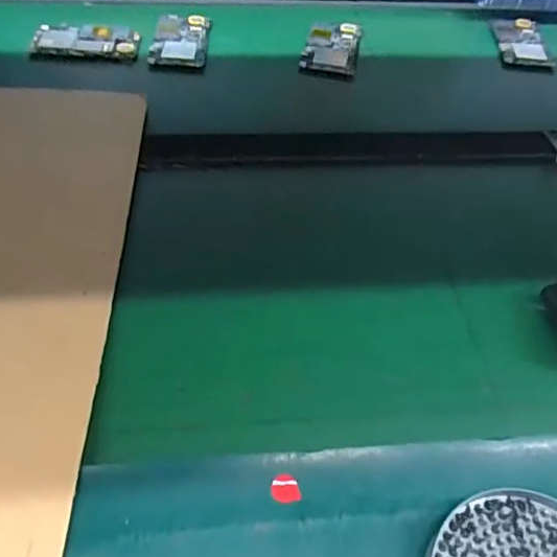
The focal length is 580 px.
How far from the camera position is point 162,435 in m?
0.387

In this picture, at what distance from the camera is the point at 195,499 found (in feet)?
1.163

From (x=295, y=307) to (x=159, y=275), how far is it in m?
0.116

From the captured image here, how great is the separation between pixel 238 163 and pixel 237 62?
166 mm

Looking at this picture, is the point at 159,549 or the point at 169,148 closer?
the point at 159,549

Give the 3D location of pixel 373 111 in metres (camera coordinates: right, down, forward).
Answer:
(0.116, -0.204, 0.703)

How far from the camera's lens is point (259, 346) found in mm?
456

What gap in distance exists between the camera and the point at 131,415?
393 millimetres

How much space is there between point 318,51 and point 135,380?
1.558ft

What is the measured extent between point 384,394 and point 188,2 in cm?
58.4

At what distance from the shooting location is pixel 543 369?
1.438ft

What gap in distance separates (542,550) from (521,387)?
0.388 ft

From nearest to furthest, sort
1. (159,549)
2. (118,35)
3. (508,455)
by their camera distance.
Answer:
(159,549) < (508,455) < (118,35)

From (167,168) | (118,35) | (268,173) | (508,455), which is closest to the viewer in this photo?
(508,455)

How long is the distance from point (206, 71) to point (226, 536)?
51.9 cm

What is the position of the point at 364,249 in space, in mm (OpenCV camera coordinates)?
(88, -30, 595)

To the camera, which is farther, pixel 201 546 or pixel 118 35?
pixel 118 35

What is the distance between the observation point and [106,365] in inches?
16.14

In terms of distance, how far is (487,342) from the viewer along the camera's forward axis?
45.3 centimetres

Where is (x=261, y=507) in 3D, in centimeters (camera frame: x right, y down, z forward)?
(-1.0, 13.8, 35.4)

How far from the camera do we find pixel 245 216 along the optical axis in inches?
22.90

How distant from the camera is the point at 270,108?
66.9cm
